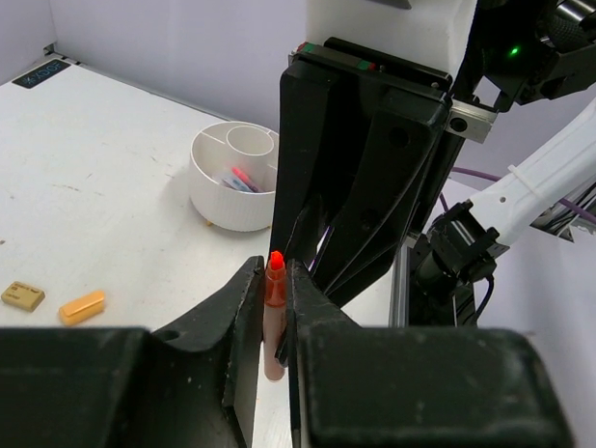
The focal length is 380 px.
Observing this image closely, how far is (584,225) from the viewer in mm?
797

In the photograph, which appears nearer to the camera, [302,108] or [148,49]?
[302,108]

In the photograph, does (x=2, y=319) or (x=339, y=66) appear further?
(x=2, y=319)

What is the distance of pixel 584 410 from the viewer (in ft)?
1.65

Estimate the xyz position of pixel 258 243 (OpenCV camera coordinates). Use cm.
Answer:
(-5.5, 2.8, 53.7)

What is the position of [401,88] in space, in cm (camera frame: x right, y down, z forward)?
(3.5, -4.5, 12.7)

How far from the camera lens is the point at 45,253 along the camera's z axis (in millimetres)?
439

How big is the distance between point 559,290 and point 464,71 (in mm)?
615

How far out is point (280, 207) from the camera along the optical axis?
160mm

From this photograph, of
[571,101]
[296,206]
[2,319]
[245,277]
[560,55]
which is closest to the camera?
[245,277]

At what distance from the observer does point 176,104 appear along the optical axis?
0.70 metres

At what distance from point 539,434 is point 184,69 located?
0.80 metres

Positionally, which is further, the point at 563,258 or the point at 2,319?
the point at 563,258

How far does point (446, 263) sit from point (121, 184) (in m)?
0.46

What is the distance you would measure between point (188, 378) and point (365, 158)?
0.340 feet

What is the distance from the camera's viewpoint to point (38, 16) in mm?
679

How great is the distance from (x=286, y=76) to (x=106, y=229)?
0.43 metres

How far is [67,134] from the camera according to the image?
575 millimetres

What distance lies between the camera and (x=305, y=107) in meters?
0.14

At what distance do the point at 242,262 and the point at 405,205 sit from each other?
1.242ft

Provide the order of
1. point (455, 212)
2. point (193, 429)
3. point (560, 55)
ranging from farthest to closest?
point (455, 212)
point (560, 55)
point (193, 429)

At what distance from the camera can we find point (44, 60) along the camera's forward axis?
0.71 m

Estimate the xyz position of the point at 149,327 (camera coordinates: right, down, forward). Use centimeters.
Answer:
(-16.5, 11.5, 41.6)
